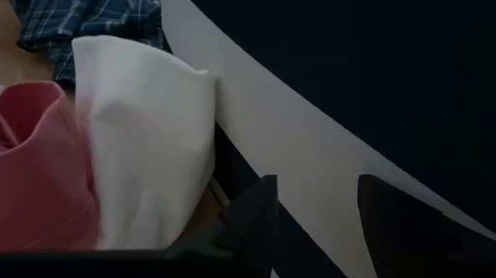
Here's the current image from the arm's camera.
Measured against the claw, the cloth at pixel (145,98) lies left.
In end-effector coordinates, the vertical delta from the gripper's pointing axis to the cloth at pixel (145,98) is 0.015 meters up.
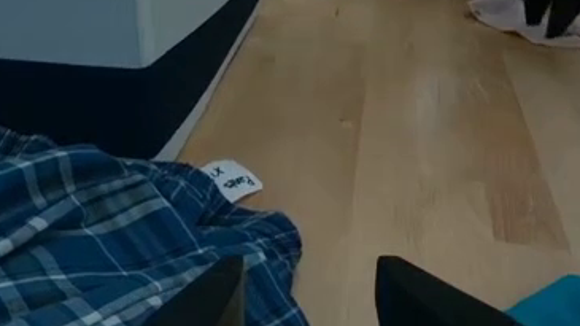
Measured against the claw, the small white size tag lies left.
